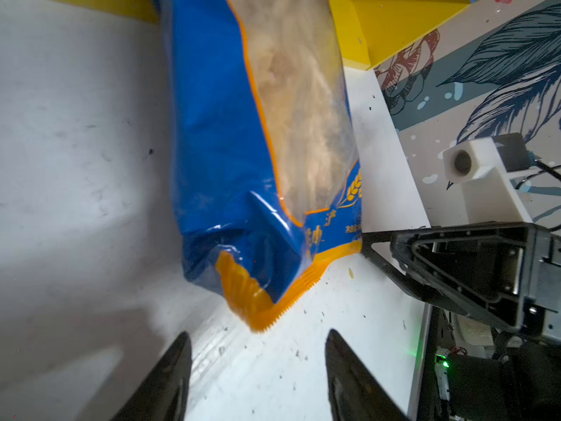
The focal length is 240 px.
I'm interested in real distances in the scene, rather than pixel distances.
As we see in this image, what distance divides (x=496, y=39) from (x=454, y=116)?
0.370ft

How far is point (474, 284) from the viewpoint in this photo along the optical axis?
17.9cm

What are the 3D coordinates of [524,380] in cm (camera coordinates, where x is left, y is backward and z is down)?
(-24.2, -26.8, 15.9)

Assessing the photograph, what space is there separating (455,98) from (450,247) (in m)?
0.383

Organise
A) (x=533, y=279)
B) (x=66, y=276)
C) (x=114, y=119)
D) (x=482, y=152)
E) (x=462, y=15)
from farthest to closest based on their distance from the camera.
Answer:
(x=462, y=15) > (x=482, y=152) > (x=533, y=279) > (x=114, y=119) > (x=66, y=276)

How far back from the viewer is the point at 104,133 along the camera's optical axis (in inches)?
3.76

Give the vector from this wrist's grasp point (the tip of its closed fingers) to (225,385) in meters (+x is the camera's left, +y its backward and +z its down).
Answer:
(0.017, -0.024, 0.033)

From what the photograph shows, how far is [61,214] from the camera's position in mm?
80

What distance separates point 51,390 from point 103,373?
0.58 inches

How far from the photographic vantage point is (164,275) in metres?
0.105

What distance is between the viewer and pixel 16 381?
6.6cm

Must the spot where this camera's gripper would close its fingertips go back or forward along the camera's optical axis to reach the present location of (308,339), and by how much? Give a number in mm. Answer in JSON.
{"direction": "forward", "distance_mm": 76}

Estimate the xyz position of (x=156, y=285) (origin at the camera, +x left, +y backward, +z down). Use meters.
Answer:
(0.056, -0.102, 0.031)

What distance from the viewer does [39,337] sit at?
2.81 inches

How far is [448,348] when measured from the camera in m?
0.363

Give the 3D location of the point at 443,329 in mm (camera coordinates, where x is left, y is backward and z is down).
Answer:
(-231, -370, 160)

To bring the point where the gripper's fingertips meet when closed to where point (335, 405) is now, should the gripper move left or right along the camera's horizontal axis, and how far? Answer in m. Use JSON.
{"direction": "right", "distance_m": 0.029}

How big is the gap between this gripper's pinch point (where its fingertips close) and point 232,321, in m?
0.038

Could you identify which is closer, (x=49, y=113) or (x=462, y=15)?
(x=49, y=113)

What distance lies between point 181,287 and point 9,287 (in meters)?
0.059

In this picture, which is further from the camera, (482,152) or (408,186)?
(408,186)

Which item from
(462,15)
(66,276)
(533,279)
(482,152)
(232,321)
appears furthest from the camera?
(462,15)

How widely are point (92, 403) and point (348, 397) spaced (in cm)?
8.8

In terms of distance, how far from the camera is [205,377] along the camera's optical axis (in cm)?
11.1

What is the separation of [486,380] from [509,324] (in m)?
0.180

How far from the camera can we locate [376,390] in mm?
69

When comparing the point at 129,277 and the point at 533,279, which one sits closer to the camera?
the point at 129,277
